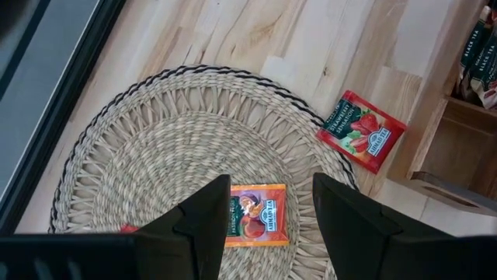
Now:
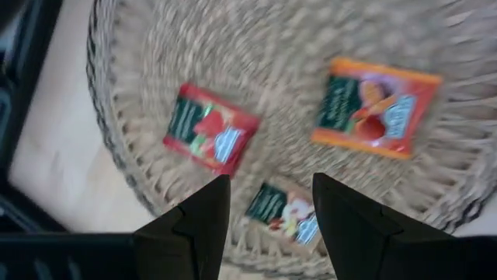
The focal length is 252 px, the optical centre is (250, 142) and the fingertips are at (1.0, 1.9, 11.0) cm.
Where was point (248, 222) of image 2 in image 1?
out of view
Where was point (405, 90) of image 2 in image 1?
[267, 197]
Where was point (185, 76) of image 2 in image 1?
[125, 220]
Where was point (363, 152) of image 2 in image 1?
[259, 248]
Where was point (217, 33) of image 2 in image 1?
[144, 186]
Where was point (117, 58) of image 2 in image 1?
[75, 206]
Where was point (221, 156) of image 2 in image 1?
out of view
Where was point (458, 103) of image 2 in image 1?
[304, 197]
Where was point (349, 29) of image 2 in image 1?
[222, 168]
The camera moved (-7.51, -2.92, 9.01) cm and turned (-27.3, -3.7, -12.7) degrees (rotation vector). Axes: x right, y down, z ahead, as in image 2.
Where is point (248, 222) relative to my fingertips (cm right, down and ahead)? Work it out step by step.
Match in image 1: out of view, so can't triangulate
Depth by eye ≈ 24.8 cm
Right of the camera = (x - centre x) * depth / focal length = (248 - 250) * 24.8 / 252 = -0.2 cm
Down from the camera = (y - centre y) * depth / focal length = (222 - 142) * 24.8 / 252 = 7.9 cm
From the fingertips = (right, down, depth) - fingertips = (-0.2, 7.9, 24.8) - (1.0, 1.9, 11.0) = (-1.2, 6.0, 13.8) cm
Would closing now pinch that exact spot? no
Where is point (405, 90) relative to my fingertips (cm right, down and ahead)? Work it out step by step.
Match in image 1: (267, 197)
Lens distortion: small
Without the rotation = (267, 197) rotated by (27.3, 3.7, 12.7) degrees = (285, 80)
Parallax in x = 285 - 405 = -120 px
Pixels from centre = 285 - 250 = 35 px
Depth = (focal length * move right - pixels from centre * move ahead) / parallax = (252 * (-7.51) - 35 * 9.01) / (-120) = (-1892.52 - 315.35) / (-120) = -2207.87 / (-120) = 18.4 cm
Right of the camera = (x - centre x) * depth / focal length = (405 - 250) * 18.4 / 252 = 11.3 cm
Down from the camera = (y - centre y) * depth / focal length = (90 - 142) * 18.4 / 252 = -3.8 cm
From the fingertips = (right, down, depth) - fingertips = (11.3, -3.8, 18.4) - (1.0, 1.9, 11.0) = (10.3, -5.7, 7.4) cm
Would closing now pinch that exact spot? no
